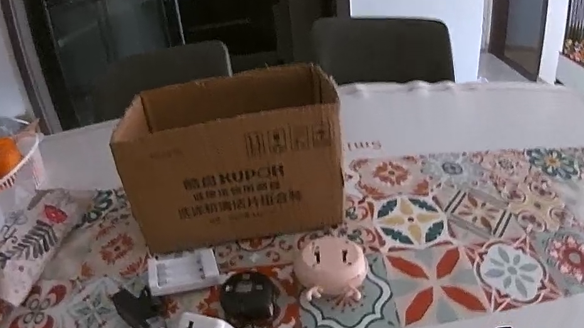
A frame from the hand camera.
### Someone named the side of the pink figurine at column 332, row 269 that the white battery charger at column 184, row 273 is on and got it right. Which side did they name, left or right? Answer in JSON.
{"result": "left"}

### Of the pink figurine at column 332, row 269 or the white battery charger at column 184, row 273, which would a left-moving sweep hit last? Answer in JSON.
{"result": "the white battery charger"}

